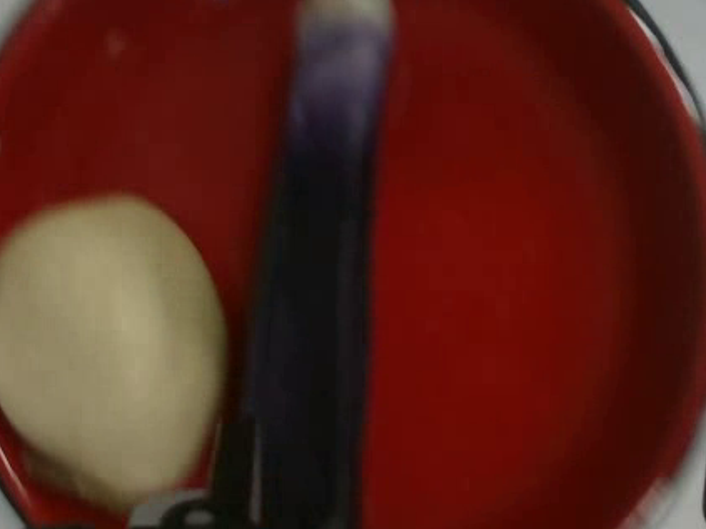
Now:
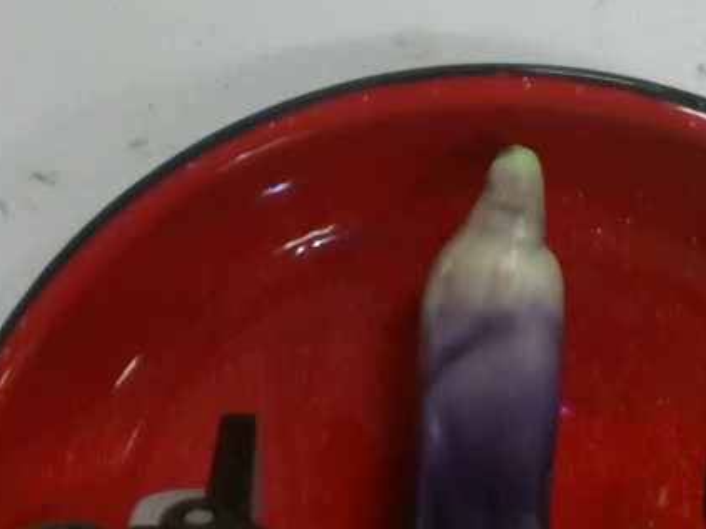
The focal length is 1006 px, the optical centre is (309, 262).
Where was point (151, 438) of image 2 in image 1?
[109, 124]
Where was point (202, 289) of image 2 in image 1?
[153, 16]
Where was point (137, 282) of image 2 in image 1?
[105, 2]
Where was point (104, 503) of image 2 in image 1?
[72, 167]
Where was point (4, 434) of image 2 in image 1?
[4, 99]
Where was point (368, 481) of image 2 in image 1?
[259, 166]
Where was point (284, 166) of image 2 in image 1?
out of view
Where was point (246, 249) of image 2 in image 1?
out of view
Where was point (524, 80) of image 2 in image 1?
out of view
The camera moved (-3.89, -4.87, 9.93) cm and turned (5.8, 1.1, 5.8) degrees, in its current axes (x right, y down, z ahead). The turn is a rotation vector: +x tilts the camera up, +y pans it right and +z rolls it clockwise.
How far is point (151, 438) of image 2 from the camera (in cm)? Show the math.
In image 1: (109, 124)
Lens distortion: small
Corrected for the turn = (109, 124) rotated by (-5.8, -1.1, -5.8) degrees = (83, 248)
Parallax in y = 248 - 438 = -190 px
Pixels from centre = 248 - 262 = -14 px
Depth = (focal length * move down - pixels from centre * move ahead) / parallax = (1006 * (-4.87) - (-14) * 9.93) / (-190) = (-4899.22 - (-139.02)) / (-190) = -4760.2 / (-190) = 25.1 cm
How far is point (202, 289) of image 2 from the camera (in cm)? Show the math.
In image 1: (153, 16)
Lens distortion: small
Corrected for the turn = (153, 16) rotated by (-5.8, -1.1, -5.8) degrees = (118, 138)
Parallax in y = 138 - 289 = -151 px
Pixels from centre = 138 - 262 = -124 px
Depth = (focal length * move down - pixels from centre * move ahead) / parallax = (1006 * (-4.87) - (-124) * 9.93) / (-151) = (-4899.22 - (-1231.32)) / (-151) = -3667.9 / (-151) = 24.3 cm
